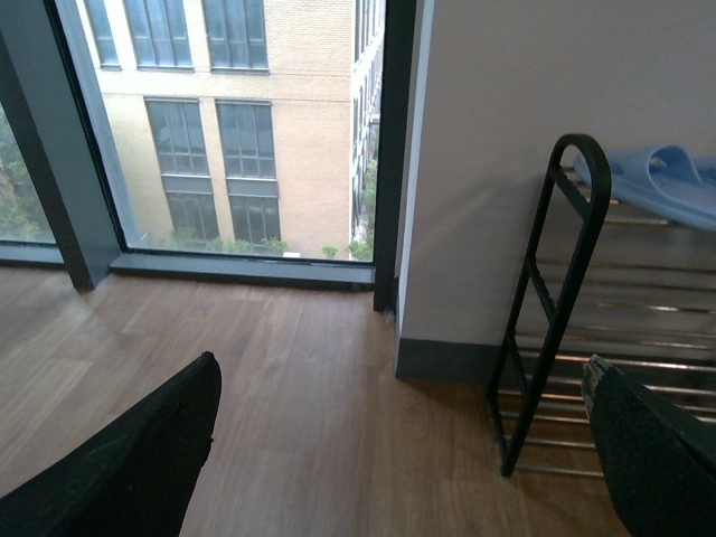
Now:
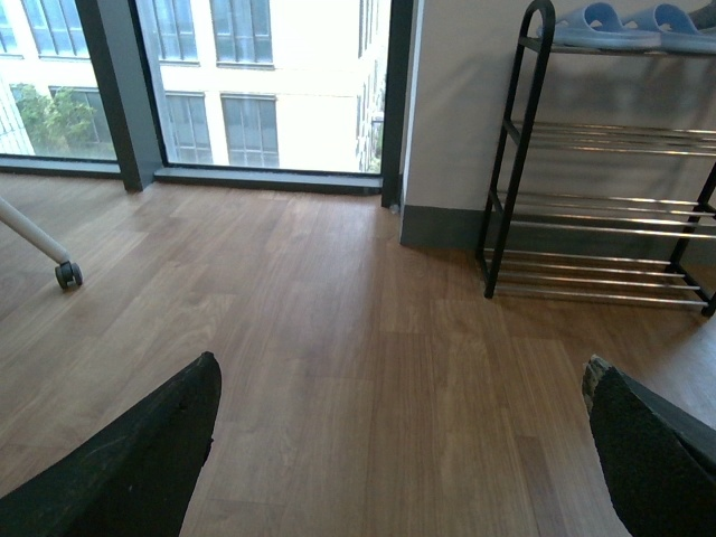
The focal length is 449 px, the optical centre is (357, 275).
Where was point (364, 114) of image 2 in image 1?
[357, 120]
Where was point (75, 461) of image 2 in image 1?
on the gripper
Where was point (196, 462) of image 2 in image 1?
on the gripper
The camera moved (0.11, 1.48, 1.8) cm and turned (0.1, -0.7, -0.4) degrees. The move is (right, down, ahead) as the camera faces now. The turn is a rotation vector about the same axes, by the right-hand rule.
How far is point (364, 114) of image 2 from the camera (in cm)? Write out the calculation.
Same point in image 1: (357, 120)
Lens distortion: small
With the camera's turn undone = (357, 120) rotated by (-0.1, 0.7, 0.4) degrees = (364, 121)
Parallax in y = 121 - 114 = 7 px, too small to triangulate
Depth by eye ≈ 155.0 cm
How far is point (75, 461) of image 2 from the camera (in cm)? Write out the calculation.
Same point in image 1: it moves with the camera, so can't triangulate
Depth by eye ≈ 6.4 cm
